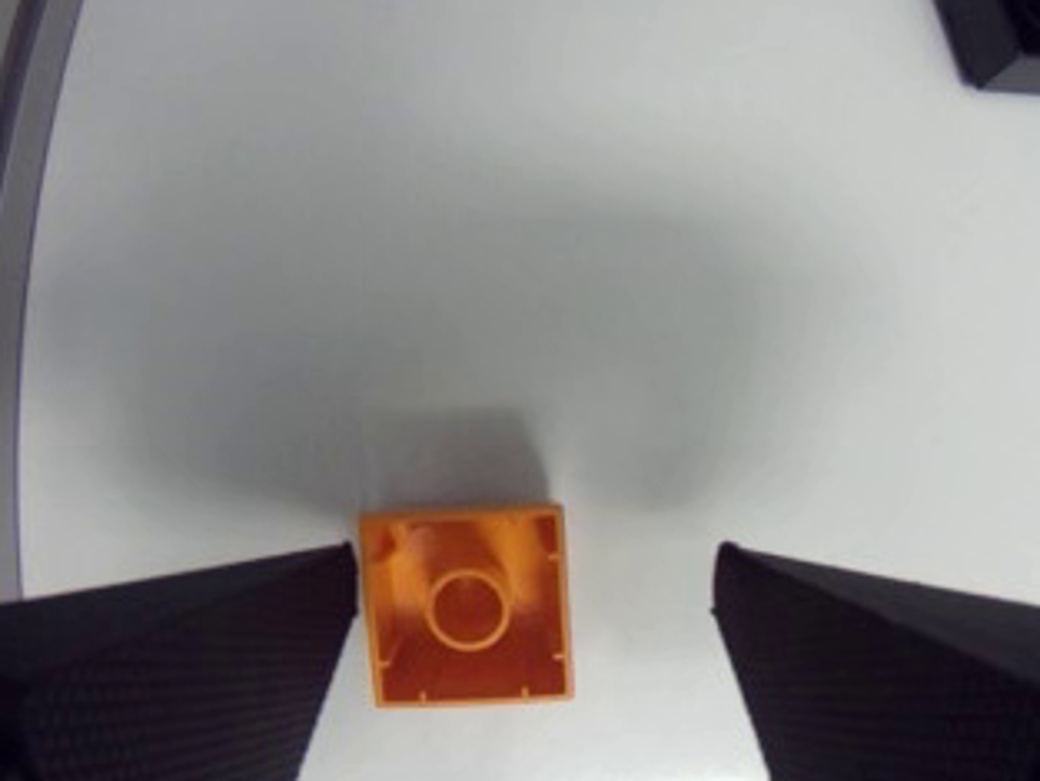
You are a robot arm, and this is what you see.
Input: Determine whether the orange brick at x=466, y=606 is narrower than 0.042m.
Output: yes
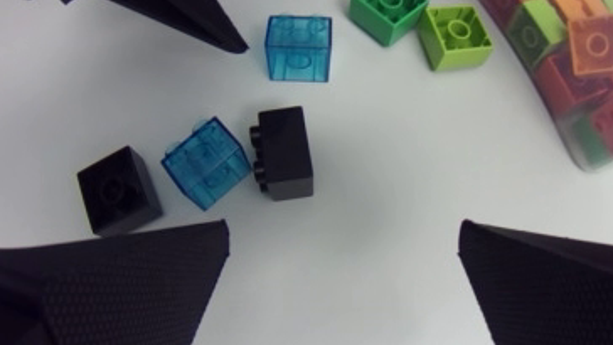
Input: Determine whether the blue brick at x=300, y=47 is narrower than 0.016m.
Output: no
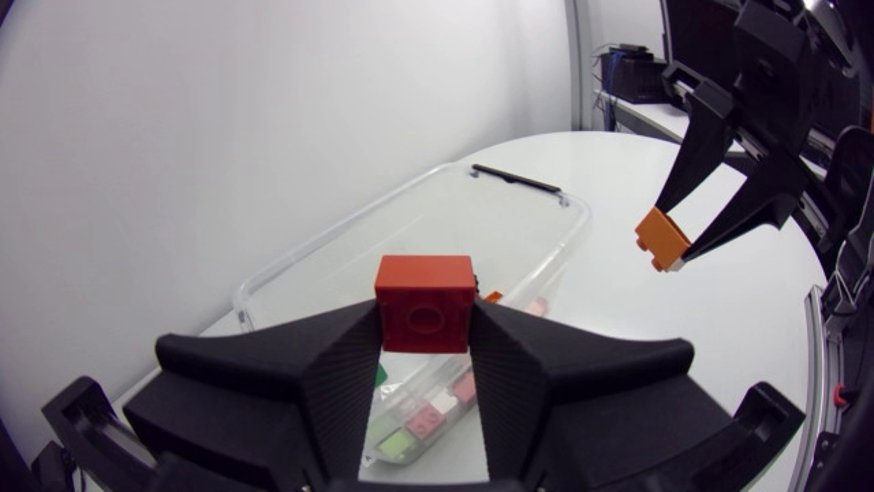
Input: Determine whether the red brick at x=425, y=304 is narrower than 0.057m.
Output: yes
